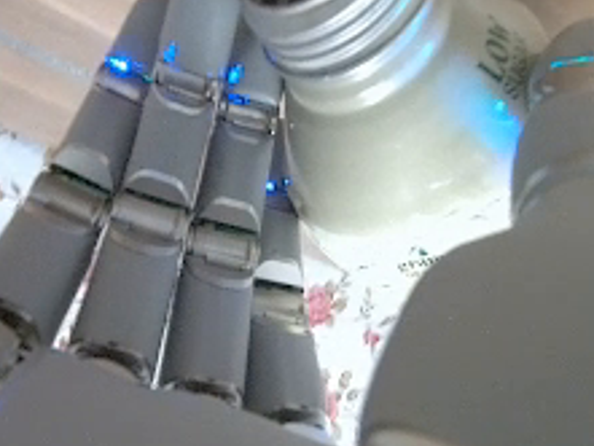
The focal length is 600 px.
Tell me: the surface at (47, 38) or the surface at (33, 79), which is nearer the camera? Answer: the surface at (47, 38)
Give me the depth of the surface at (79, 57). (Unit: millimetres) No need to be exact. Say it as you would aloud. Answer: three hundred forty-eight millimetres
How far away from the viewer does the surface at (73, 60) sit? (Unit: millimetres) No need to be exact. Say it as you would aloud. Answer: three hundred fifty-five millimetres
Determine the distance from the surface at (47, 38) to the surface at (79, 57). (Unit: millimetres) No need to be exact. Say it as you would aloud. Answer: twenty millimetres
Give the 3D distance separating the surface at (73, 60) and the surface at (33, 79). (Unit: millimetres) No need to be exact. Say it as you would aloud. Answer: seventy-six millimetres
